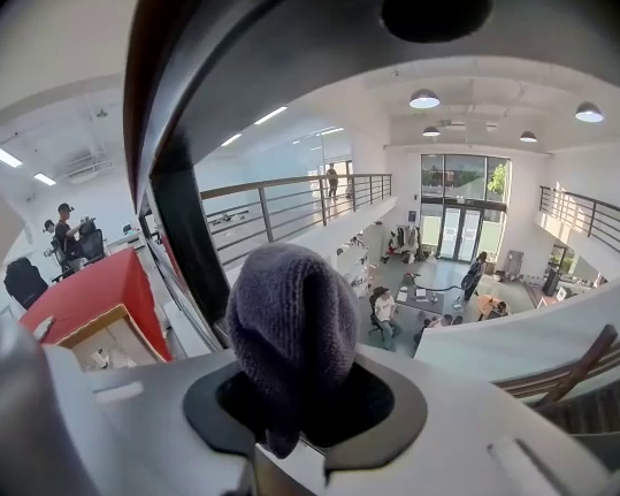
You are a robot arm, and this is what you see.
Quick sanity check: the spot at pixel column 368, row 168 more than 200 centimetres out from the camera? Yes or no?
Yes
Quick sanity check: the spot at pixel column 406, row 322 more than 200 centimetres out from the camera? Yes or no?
Yes
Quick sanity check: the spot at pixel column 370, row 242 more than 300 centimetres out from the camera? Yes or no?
Yes
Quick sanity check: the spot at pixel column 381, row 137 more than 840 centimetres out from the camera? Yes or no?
No
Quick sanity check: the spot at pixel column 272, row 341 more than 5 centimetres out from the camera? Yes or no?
Yes
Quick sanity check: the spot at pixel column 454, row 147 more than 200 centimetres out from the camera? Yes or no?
Yes
